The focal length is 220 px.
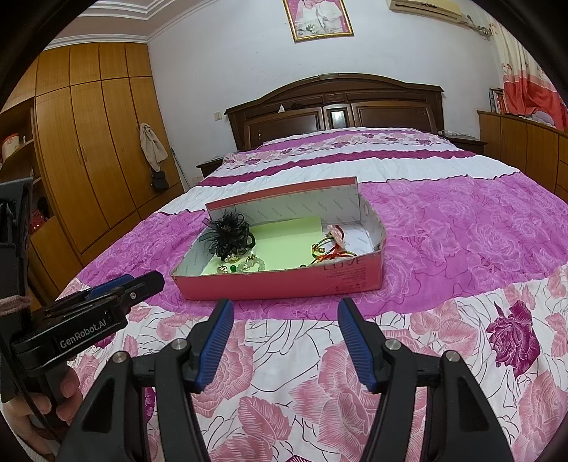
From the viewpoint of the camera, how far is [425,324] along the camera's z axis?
0.557 feet

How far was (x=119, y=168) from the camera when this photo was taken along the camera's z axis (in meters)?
1.512

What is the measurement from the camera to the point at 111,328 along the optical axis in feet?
0.298

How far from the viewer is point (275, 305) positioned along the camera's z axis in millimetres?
249

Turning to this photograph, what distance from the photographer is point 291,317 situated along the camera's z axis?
0.226 meters

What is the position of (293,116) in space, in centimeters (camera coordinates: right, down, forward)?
(7.1, -113.6, 164.8)

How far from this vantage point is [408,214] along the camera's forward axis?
1.085 feet

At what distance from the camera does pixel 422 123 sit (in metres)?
1.349

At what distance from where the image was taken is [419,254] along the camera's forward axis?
9.76 inches

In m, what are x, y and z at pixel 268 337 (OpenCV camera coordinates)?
(-0.016, 0.093, 0.210)

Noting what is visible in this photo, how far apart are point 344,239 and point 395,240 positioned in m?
0.078

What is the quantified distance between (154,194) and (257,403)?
237.0 cm

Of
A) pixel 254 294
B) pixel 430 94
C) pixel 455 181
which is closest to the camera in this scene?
pixel 254 294

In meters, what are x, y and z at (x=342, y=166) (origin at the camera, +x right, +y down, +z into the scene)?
(0.198, -0.274, 0.693)

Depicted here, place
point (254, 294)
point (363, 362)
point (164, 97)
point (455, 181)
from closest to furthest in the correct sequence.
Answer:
point (363, 362) → point (254, 294) → point (455, 181) → point (164, 97)

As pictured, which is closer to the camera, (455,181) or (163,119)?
(455,181)

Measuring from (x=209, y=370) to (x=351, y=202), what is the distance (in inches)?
12.57

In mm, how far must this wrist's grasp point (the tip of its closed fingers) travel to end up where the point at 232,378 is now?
113

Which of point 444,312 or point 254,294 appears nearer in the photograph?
point 444,312

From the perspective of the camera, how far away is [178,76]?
5.305ft

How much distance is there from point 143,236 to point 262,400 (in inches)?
24.10

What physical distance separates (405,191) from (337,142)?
0.908m

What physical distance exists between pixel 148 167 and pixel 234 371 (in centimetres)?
236.9

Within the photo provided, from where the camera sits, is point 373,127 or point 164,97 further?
point 164,97

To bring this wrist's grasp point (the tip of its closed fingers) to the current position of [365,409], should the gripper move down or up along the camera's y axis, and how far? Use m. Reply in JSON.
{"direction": "down", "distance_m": 0.087}

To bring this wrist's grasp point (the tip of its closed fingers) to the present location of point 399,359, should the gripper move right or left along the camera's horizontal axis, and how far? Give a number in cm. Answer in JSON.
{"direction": "right", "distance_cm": 4.1}

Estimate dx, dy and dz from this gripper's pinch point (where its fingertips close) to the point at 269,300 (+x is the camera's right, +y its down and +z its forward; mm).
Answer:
(-19, 28, 128)
